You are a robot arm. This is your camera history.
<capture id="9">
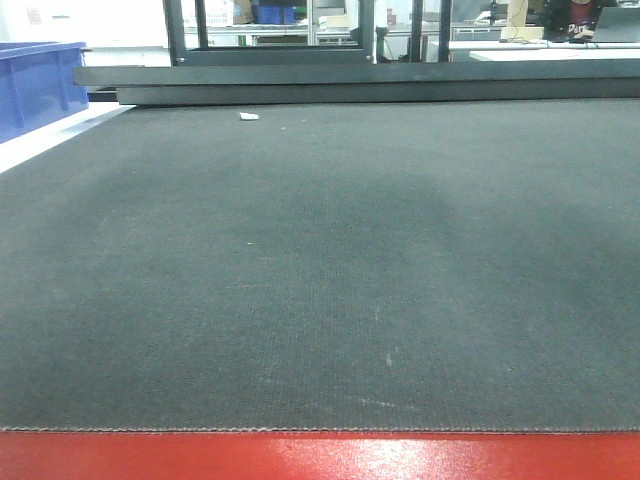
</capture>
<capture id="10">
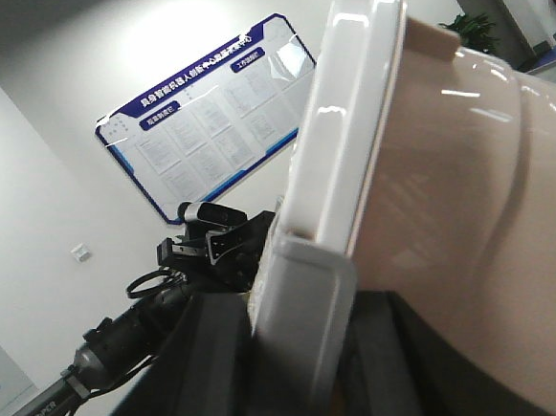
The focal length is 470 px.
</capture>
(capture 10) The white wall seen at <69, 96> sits 3.0 m from the camera.
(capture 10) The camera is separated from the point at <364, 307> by 0.1 m.
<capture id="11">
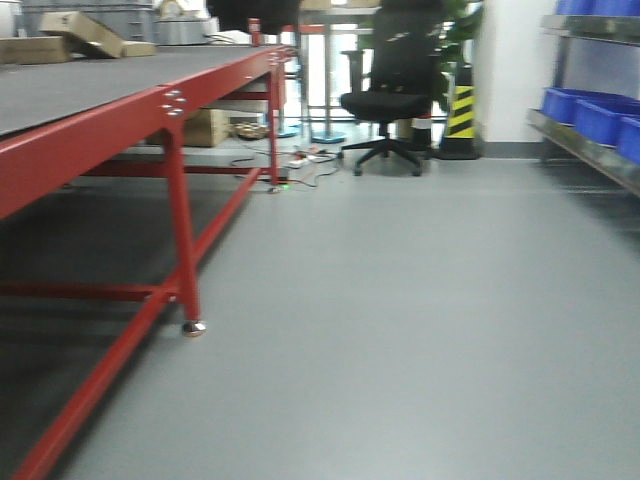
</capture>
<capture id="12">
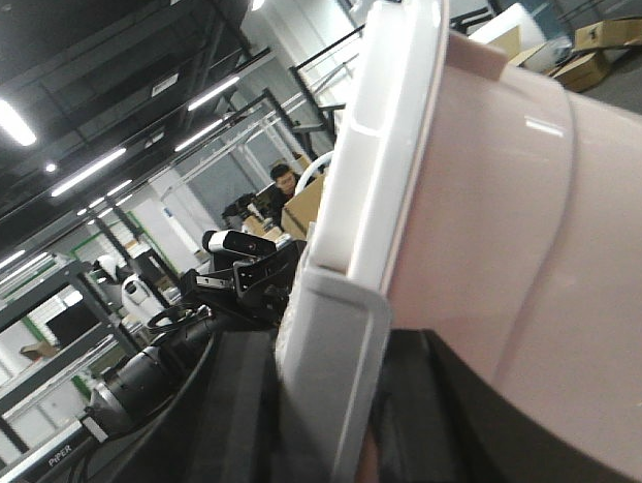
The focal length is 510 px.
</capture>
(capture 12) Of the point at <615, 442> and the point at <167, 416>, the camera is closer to the point at <167, 416>.
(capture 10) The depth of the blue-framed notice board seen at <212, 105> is 3.2 m.
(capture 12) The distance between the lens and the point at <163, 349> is 0.5 m.
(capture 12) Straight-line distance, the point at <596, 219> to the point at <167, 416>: 0.1 m.
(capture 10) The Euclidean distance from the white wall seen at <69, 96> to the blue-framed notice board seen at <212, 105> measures 0.9 m.
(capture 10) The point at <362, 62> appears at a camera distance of 0.1 m.
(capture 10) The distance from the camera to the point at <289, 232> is 0.1 m.
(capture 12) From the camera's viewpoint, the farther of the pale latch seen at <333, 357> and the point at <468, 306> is the point at <468, 306>.
